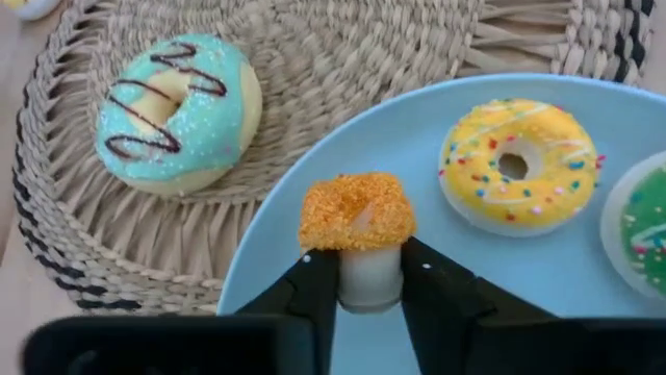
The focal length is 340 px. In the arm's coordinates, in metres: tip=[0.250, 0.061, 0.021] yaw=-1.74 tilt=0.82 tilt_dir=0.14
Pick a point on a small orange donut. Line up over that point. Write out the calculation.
Small orange donut: pixel (357, 211)
Where the gripper would land: (369, 250)
Gap right in the image ≈ 0.000 m
Gap up in the image ≈ 0.008 m
Image right, in the arm's axes = (cos(yaw), sin(yaw)) = (cos(-1.74), sin(-1.74)) = (-0.168, -0.986)
Image up, in the arm's axes = (-sin(yaw), cos(yaw)) = (0.986, -0.168)
Move = gap right · image right + gap up · image up = 0.000 · (-0.168, -0.986) + 0.008 · (0.986, -0.168) = (0.008, -0.001) m
New position = tip + move = (0.250, 0.061) + (0.008, -0.001) = (0.258, 0.060) m
Distance to move = √(0.008² + (-0.001)²) = 0.008 m
Lined up before the move (within 0.02 m)? 0.008 < 0.02, so yes
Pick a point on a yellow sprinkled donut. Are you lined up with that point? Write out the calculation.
Yellow sprinkled donut: pixel (517, 165)
Where the gripper would land: (369, 250)
Gap right in the image ≈ 0.048 m
Gap up in the image ≈ 0.026 m
Image right, in the arm's axes = (cos(yaw), sin(yaw)) = (cos(-1.74), sin(-1.74)) = (-0.168, -0.986)
Image up, in the arm's axes = (-sin(yaw), cos(yaw)) = (0.986, -0.168)
Move = gap right · image right + gap up · image up = 0.048 · (-0.168, -0.986) + 0.026 · (0.986, -0.168) = (0.018, -0.052) m
New position = tip + move = (0.250, 0.061) + (0.018, -0.052) = (0.268, 0.009) m
Distance to move = √(0.018² + (-0.052)²) = 0.055 m
Lined up (within 0.02 m)? 0.055 ≥ 0.02, so no
